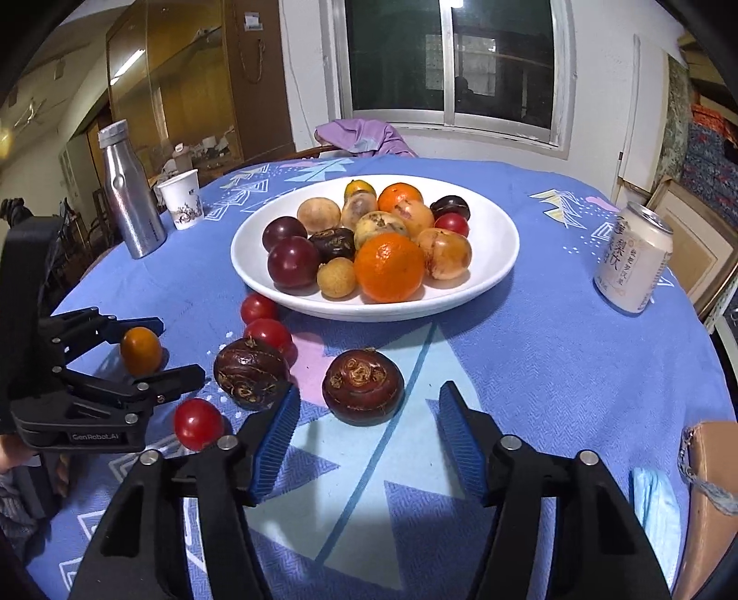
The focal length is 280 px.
Depth-wise, the point at <180, 105> or the point at <425, 249>: which comes first?
the point at <425, 249>
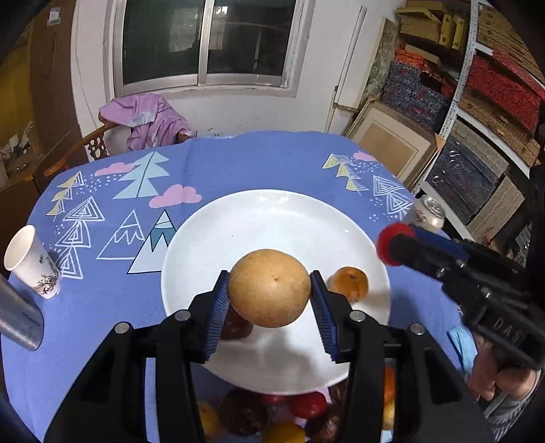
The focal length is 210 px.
Depth-wise, the point at <208, 381> or the point at <216, 80>: which comes first?
the point at <208, 381>
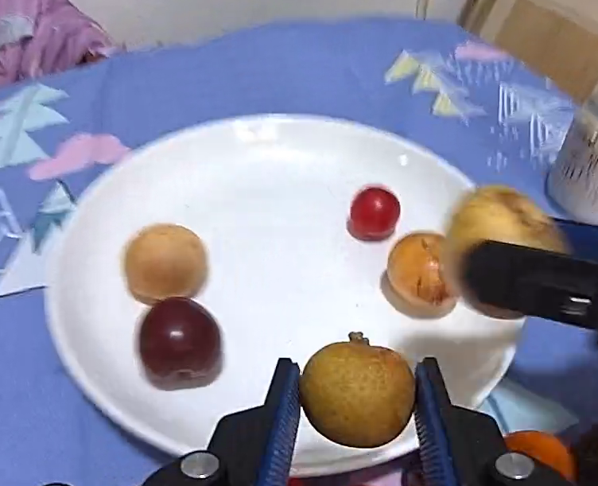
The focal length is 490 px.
Depth-wise, the point at <515, 213> or the point at <276, 220>: which comes first?
the point at <515, 213>
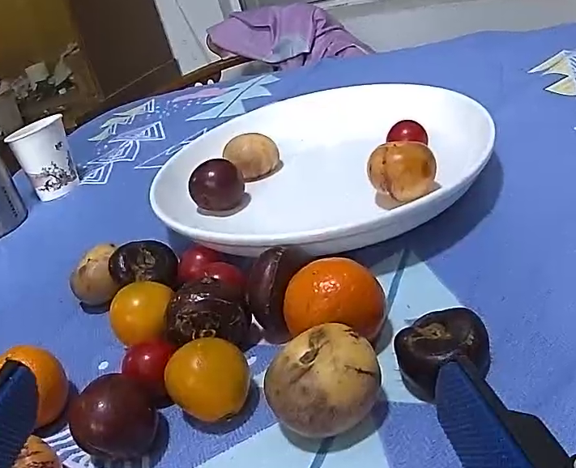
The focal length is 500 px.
Depth-wise, the point at <394, 263> or the point at <191, 13>: which comes first?
the point at <394, 263>
